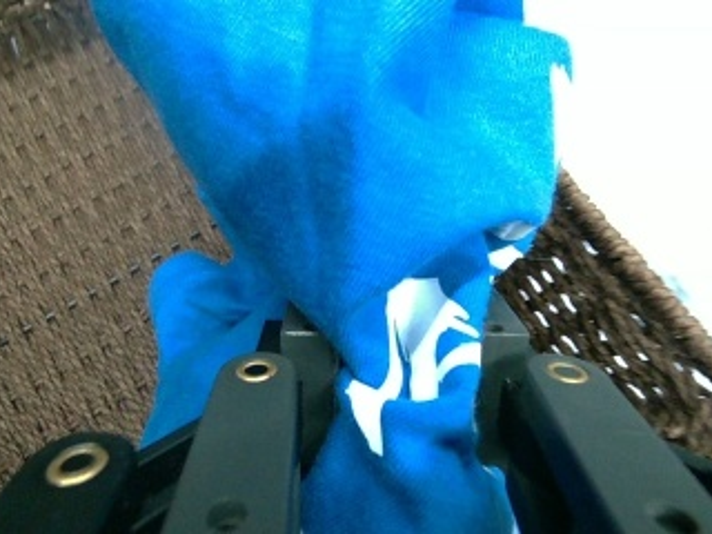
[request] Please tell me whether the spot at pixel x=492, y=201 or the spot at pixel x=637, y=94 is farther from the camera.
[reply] That's the spot at pixel x=637, y=94.
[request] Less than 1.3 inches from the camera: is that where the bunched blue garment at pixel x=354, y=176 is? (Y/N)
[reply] N.
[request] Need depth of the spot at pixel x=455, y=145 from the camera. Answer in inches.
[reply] I'd estimate 2.8 inches.
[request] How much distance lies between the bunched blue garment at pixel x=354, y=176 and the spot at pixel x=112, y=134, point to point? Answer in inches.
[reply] ~10.2 inches
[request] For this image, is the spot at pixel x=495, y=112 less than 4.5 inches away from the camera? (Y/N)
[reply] Y.
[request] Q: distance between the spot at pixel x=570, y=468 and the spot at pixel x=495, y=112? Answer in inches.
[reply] Just about 1.9 inches.
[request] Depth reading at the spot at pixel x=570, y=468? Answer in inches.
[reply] Roughly 2.2 inches.
